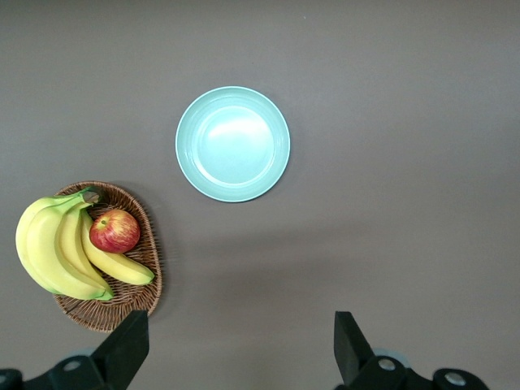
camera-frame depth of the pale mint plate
560 mm
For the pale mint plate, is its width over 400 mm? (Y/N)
N
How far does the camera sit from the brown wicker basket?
592 mm
